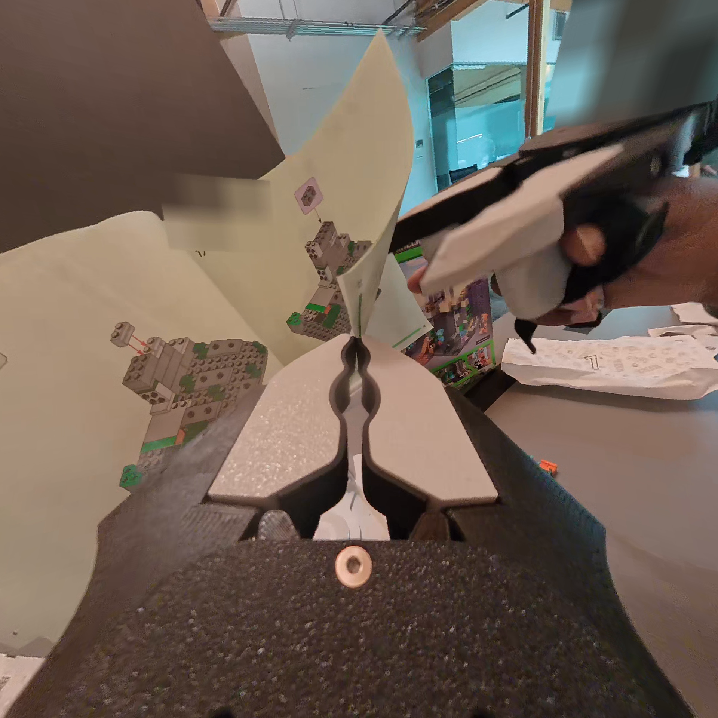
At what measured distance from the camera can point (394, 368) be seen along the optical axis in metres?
0.104

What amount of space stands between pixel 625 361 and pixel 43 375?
640 millimetres

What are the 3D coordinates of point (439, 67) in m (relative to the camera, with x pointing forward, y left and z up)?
(4.836, -1.288, 4.686)

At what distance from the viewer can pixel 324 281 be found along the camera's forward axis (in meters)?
0.271

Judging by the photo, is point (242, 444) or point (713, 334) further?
point (713, 334)

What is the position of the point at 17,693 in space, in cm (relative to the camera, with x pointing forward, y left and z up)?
(26.1, 29.6, -28.9)

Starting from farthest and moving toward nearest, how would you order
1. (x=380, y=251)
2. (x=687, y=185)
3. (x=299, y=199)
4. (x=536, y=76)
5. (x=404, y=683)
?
(x=536, y=76) → (x=299, y=199) → (x=687, y=185) → (x=380, y=251) → (x=404, y=683)

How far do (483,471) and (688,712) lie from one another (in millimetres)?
39

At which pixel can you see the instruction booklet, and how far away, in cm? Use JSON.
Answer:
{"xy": [70, 349], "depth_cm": 15.3}

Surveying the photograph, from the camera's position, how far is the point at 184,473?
6.7 cm

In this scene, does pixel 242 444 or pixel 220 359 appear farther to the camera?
pixel 220 359

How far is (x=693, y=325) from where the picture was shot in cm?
55.1

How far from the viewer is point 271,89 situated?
12.698 ft

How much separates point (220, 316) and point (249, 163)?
0.157m

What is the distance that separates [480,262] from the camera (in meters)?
0.113

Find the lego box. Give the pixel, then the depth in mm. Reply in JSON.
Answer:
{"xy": [454, 341], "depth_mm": 472}

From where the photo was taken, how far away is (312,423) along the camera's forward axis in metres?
0.081

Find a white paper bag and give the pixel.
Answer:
(606, 369)

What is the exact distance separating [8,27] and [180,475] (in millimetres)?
325

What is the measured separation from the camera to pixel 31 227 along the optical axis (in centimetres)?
17.8
